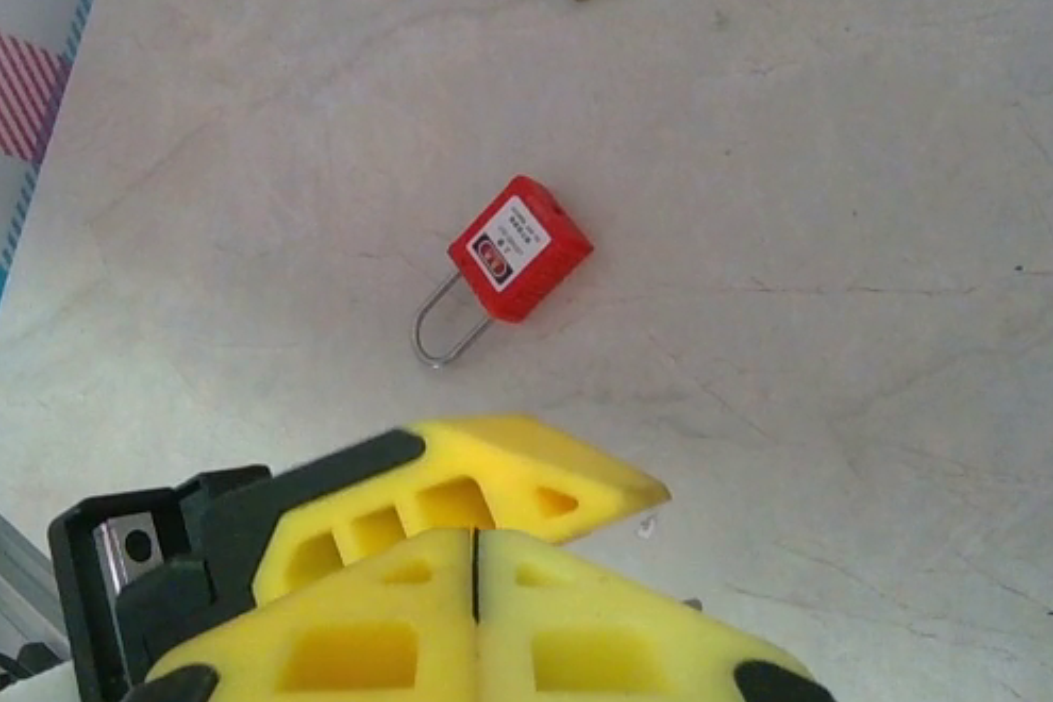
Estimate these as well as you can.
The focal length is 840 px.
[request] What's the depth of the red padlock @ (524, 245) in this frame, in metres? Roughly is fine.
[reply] Approximately 0.32 m.
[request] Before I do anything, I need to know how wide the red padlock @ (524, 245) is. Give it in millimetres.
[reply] The red padlock @ (524, 245): about 42 mm.
